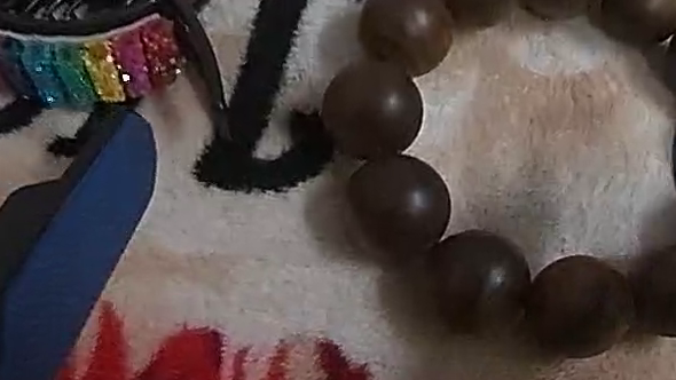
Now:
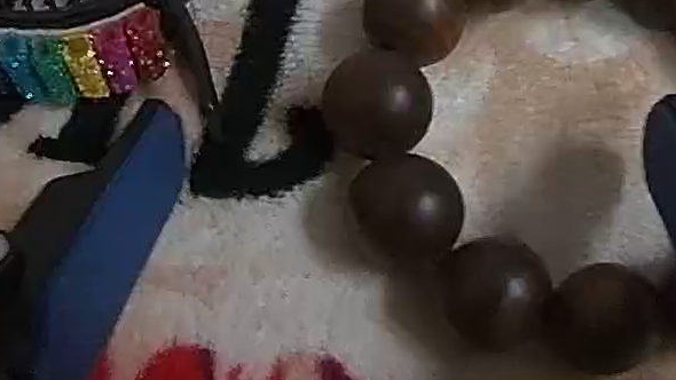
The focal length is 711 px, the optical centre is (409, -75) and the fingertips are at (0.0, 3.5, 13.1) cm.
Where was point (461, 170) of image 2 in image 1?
[448, 170]
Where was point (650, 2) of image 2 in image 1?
[623, 20]
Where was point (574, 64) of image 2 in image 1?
[553, 77]
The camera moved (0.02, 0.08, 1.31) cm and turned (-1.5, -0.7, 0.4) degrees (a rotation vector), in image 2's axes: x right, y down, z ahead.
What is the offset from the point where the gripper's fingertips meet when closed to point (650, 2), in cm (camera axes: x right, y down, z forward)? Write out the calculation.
In image 1: (623, 20)
Lens distortion: too large to triangulate
Depth: about 13.7 cm
Right of the camera: about 4.8 cm
Down from the camera: about 1.6 cm
Offset = (right, down, depth) - fingertips = (4.8, 1.6, 13.7) - (0.0, 3.5, 13.1) = (4.8, -1.9, 0.6) cm
Between the fingers? maybe
